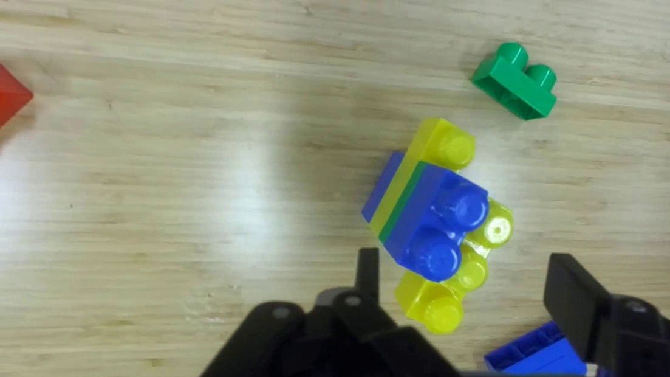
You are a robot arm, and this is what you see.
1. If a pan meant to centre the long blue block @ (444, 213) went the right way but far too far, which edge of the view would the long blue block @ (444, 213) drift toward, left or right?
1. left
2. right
1
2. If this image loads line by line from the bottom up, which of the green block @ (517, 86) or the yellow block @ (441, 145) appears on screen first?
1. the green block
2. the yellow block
2
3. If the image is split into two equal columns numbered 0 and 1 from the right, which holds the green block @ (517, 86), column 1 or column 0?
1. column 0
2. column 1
1
